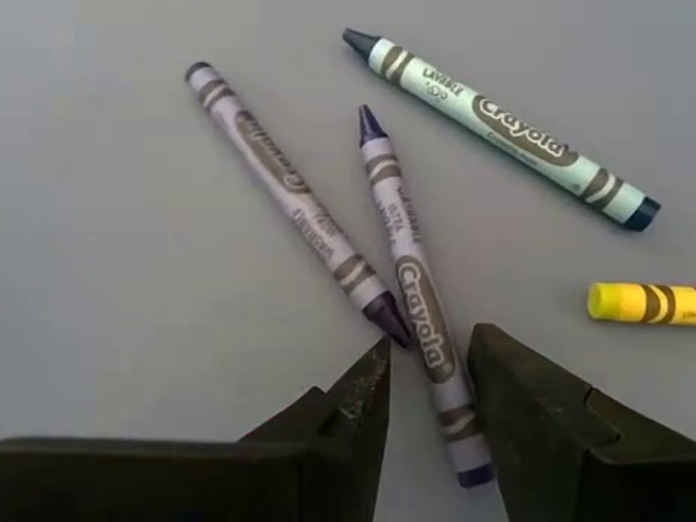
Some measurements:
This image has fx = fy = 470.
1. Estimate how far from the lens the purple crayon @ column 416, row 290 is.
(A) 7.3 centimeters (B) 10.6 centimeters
(B) 10.6 centimeters
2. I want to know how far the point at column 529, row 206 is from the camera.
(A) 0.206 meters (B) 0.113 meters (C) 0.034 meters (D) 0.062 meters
(B) 0.113 meters
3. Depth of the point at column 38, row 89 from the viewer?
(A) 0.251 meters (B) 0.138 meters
(B) 0.138 meters
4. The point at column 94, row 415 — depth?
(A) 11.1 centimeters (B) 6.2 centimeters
(A) 11.1 centimeters
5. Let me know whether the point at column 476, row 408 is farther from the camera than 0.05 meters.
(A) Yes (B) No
(A) Yes
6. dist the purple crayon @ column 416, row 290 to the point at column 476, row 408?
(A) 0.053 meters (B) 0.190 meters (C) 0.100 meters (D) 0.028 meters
(D) 0.028 meters
